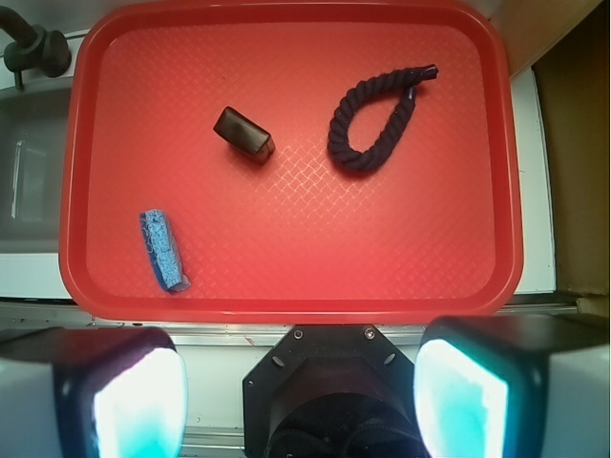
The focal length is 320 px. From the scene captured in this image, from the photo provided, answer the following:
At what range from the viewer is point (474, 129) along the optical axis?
0.940ft

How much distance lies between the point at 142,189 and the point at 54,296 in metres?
0.135

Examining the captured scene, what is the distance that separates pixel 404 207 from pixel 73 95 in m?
0.332

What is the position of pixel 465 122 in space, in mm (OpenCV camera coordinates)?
(165, -104, 287)

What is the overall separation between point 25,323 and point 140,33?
30.9cm

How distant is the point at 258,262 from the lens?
11.23 inches

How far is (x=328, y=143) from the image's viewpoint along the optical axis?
28.1 centimetres

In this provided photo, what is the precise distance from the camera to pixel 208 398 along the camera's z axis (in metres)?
0.280

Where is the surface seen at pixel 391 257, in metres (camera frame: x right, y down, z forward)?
(0.092, 0.021, 0.284)

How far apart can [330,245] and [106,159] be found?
0.741 ft

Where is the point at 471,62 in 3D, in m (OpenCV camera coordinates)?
(0.175, -0.166, 0.289)

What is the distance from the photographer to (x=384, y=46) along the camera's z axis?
294 mm

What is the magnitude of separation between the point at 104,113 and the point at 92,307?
0.185 metres

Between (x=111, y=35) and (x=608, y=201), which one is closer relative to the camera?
(x=608, y=201)

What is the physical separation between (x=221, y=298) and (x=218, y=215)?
7.5 cm

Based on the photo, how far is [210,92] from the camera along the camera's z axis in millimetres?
294

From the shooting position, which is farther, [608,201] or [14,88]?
[14,88]

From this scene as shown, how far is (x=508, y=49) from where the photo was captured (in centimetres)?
26.8

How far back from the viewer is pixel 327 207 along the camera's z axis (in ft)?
0.944

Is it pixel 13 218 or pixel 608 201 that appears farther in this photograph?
pixel 13 218

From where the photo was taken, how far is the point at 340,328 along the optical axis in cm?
26.7
